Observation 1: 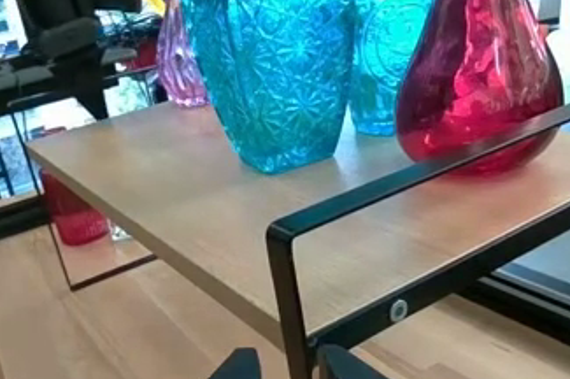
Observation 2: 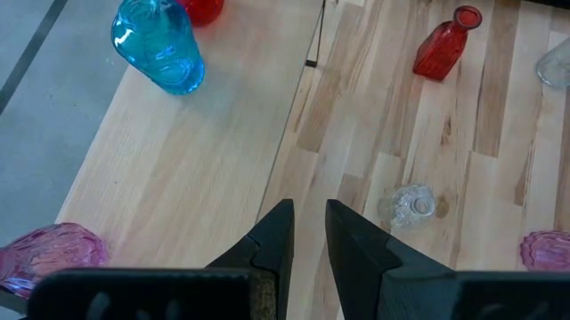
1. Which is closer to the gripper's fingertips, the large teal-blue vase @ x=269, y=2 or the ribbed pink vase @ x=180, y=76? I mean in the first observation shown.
the large teal-blue vase
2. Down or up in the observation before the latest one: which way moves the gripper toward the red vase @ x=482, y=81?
up
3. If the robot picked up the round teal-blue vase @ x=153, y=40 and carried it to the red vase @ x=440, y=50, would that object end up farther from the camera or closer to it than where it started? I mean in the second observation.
farther
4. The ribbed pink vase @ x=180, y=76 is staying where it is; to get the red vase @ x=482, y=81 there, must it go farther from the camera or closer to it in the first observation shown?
farther
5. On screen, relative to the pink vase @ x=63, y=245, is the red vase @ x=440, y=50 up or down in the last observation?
up
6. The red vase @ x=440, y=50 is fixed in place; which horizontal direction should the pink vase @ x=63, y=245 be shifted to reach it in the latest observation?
right
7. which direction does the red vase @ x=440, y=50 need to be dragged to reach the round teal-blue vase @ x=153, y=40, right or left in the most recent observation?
left
